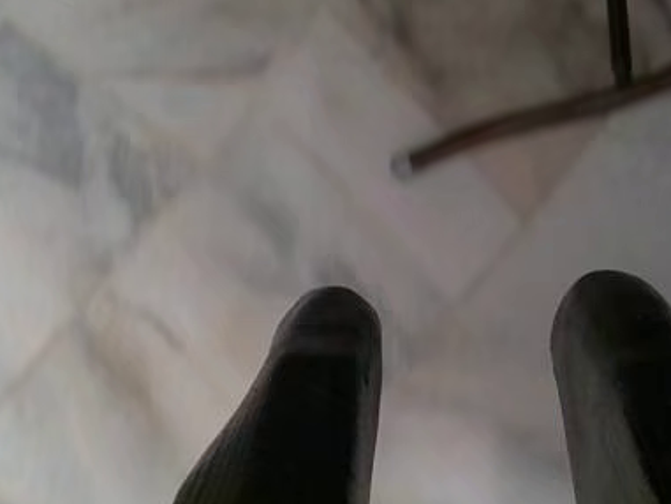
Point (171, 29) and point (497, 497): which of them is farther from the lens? point (171, 29)
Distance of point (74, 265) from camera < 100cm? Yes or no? yes
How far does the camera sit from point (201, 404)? 67.9cm
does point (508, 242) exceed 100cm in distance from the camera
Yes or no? no
